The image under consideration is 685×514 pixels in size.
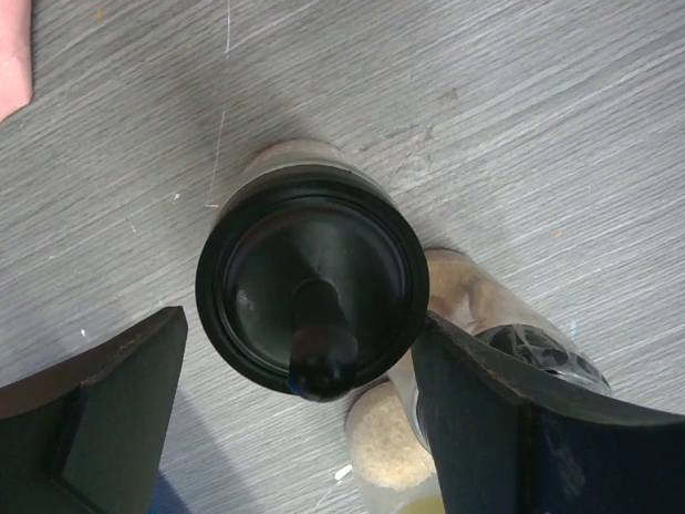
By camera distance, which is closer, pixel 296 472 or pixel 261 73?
pixel 261 73

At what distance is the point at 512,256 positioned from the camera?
247 millimetres

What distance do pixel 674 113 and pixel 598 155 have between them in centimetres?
3.8

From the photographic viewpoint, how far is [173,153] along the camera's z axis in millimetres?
213

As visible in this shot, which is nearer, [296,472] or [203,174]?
[203,174]

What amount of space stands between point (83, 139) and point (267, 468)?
0.199 meters

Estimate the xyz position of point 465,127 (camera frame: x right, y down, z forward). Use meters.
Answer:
(0.056, -0.059, 0.225)

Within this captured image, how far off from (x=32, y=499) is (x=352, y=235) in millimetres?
84

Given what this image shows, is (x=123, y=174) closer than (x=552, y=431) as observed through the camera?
No

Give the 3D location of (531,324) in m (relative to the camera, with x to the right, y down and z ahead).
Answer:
(0.064, 0.023, 0.168)

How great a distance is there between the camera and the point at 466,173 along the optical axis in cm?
23.2

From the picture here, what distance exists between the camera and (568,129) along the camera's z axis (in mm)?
231

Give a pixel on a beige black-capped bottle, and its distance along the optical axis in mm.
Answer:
(311, 289), 118 mm

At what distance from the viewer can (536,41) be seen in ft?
0.714

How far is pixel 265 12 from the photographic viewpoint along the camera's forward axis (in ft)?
0.659

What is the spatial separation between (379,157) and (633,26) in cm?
12.4

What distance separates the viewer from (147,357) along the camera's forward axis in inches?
4.40

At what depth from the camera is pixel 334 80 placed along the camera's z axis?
21.2 cm
